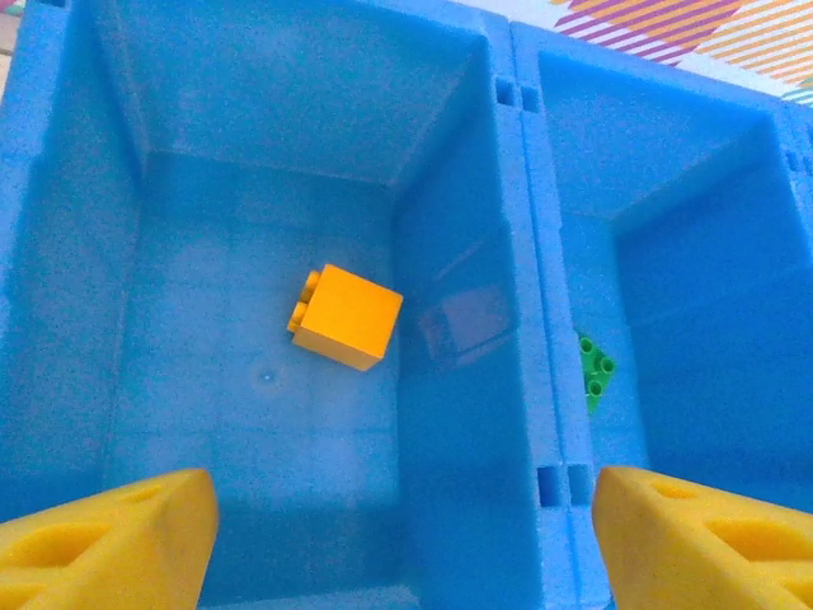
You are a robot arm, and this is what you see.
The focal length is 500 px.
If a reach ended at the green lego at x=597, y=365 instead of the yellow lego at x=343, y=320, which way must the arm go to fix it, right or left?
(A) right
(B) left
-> (B) left
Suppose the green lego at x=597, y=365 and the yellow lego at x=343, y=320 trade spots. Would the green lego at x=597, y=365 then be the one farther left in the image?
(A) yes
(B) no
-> (A) yes
